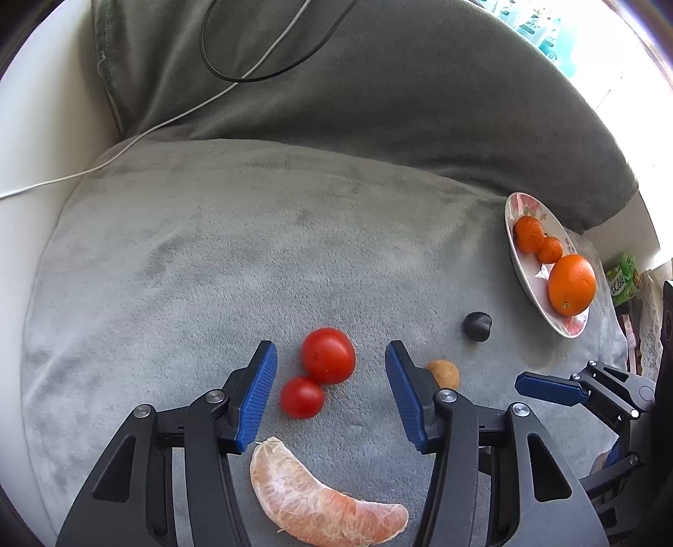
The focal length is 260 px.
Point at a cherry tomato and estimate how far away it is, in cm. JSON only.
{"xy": [328, 352], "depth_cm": 13.3}
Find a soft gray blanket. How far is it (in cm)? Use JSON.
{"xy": [188, 253], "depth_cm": 15.8}
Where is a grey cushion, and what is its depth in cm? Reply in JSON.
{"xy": [433, 86], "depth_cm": 17.9}
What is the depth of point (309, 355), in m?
0.13
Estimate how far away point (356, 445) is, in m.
0.13
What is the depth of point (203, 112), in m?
0.20
